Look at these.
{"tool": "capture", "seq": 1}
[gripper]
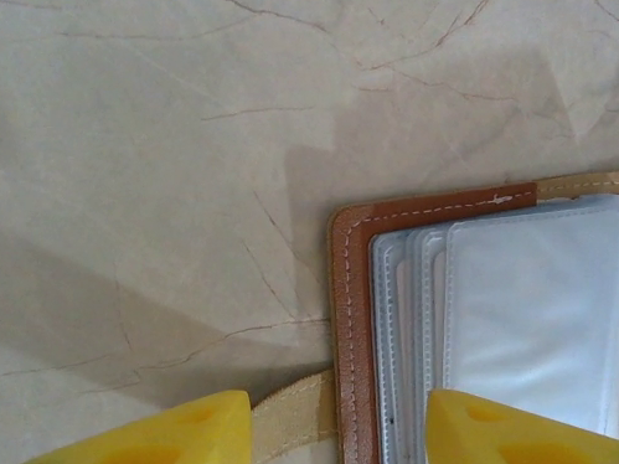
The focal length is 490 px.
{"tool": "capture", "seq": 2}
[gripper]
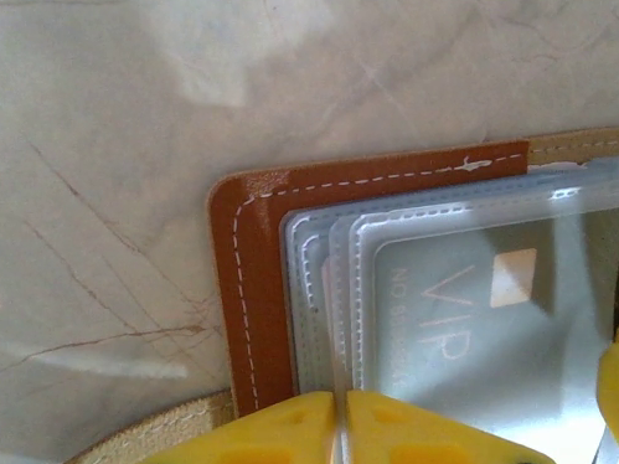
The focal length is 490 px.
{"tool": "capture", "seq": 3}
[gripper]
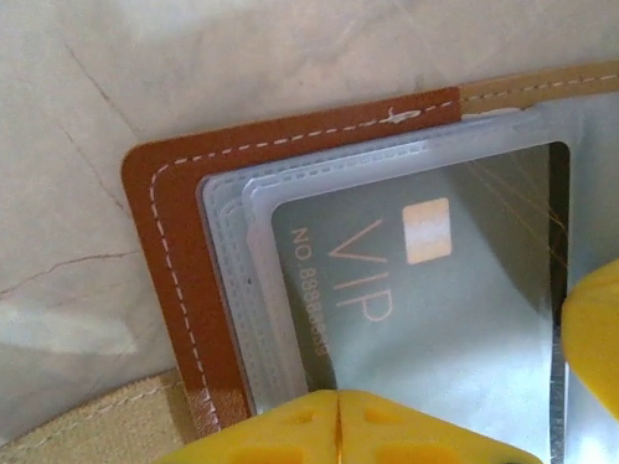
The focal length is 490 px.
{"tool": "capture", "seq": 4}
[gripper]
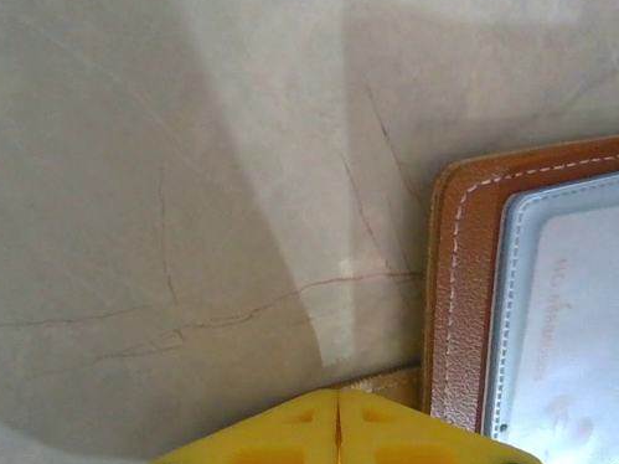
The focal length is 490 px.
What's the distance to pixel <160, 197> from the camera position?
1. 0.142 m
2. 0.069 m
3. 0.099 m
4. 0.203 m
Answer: 2
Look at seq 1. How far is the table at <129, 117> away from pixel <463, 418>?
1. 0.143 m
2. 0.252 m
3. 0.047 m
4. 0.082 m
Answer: 4
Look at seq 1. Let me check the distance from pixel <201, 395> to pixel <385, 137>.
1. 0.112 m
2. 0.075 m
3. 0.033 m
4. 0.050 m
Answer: 2
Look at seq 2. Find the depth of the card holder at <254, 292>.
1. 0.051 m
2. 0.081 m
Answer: 2
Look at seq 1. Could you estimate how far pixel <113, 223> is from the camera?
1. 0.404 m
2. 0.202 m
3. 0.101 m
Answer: 3
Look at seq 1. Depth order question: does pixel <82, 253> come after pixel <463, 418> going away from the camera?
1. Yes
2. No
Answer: 1
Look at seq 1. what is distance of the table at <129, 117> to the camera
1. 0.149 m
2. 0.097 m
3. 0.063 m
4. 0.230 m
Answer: 2
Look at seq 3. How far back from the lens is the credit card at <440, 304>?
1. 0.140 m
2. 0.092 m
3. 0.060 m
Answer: 2
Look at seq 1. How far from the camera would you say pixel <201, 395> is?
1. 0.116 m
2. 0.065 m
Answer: 1
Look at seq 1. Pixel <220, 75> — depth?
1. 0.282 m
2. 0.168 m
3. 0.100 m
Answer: 3
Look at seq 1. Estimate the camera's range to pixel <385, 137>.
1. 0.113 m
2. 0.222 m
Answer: 1
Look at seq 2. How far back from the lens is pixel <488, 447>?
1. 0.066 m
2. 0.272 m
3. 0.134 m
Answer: 1
